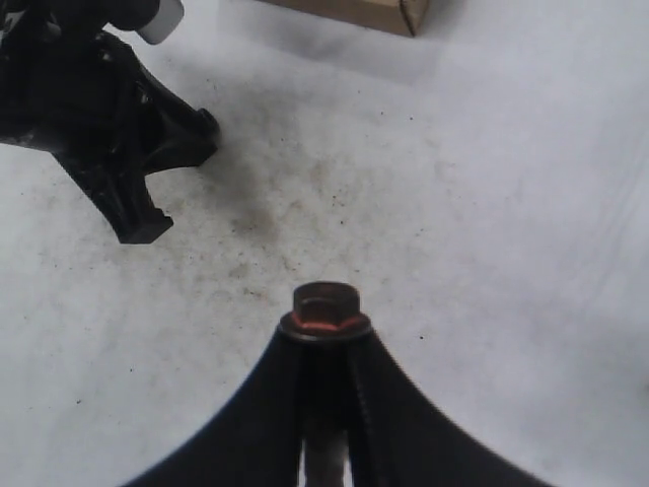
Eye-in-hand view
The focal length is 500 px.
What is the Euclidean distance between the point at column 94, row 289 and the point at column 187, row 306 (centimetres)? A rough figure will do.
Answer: 8 cm
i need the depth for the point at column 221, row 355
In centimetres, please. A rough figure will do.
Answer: 32 cm
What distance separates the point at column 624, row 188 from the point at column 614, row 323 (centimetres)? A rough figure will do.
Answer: 7 cm
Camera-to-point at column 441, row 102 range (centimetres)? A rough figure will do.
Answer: 29 cm
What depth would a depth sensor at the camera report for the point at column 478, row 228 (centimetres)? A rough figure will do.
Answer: 27 cm
